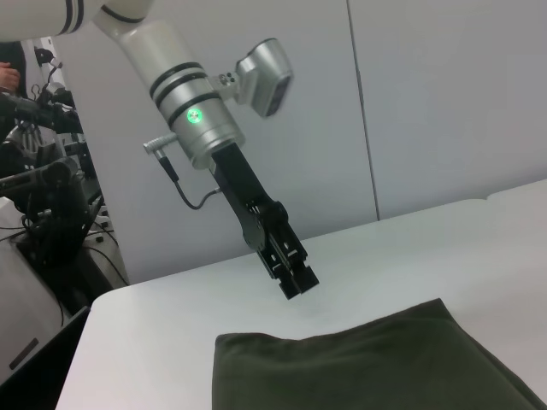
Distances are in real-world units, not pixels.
Q: Please estimate how far the spot at pixel x=123, y=369 lies from the spot at pixel x=104, y=156. Reply in plain English.
A: 327 mm
Q: Between the spot at pixel x=123, y=369 and the spot at pixel x=84, y=210, which is further from where the shot was taken? Reply in plain English.
A: Probably the spot at pixel x=84, y=210.
Q: Judge whether the spot at pixel x=104, y=156 lies more than 400 mm away from the camera. Write 1 for yes and 0 for no.
A: 1
Q: Depth reading at the spot at pixel x=409, y=173? Reply in plain English.
A: Around 810 mm.
